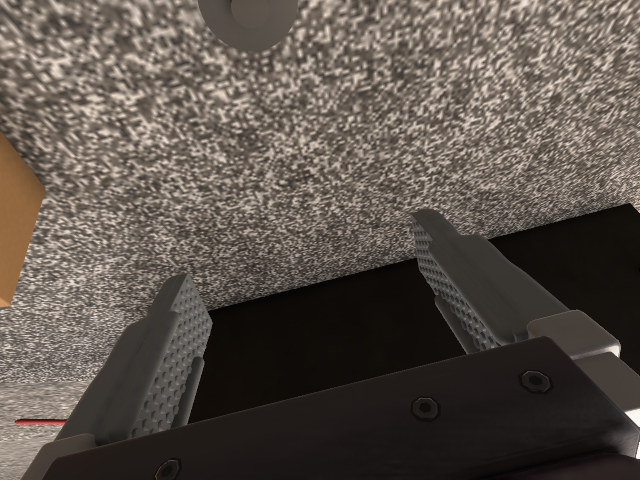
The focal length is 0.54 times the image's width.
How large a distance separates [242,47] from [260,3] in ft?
0.128

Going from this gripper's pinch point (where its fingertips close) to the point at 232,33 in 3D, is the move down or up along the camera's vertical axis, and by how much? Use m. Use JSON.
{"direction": "up", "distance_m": 0.168}

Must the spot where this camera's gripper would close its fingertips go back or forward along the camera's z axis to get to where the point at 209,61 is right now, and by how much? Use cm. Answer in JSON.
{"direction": "forward", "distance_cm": 13.4}

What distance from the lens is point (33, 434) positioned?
1.147 meters

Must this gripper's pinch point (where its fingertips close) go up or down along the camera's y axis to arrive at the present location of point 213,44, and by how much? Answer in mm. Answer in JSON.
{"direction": "up", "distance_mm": 166}

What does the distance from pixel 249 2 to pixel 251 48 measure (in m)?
0.038

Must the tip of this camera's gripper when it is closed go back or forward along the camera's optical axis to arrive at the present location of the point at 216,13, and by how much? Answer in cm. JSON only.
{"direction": "forward", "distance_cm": 10.0}

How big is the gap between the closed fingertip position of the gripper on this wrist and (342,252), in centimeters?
42.9

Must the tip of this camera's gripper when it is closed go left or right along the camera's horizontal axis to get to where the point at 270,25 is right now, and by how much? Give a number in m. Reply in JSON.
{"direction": "left", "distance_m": 0.031}

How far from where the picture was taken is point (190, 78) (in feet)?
0.969

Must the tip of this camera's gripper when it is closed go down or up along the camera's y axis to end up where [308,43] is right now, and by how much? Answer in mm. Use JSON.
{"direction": "up", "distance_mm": 174}

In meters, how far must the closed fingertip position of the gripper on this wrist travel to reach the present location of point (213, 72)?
0.224

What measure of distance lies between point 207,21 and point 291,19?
0.061m

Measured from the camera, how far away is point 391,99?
35.2 cm

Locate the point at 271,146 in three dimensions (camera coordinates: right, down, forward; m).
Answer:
(-0.051, -0.098, 0.371)

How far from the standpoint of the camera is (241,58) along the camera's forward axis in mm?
290

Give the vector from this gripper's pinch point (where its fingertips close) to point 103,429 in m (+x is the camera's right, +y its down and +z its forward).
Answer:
(-0.045, 0.031, -0.070)

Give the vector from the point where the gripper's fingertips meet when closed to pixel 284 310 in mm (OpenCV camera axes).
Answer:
(-58, 113, 480)

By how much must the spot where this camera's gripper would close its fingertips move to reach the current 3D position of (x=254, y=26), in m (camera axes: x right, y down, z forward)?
(-0.041, -0.167, 0.102)

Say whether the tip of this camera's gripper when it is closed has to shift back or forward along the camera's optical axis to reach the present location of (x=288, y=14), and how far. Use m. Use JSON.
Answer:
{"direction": "forward", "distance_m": 0.110}
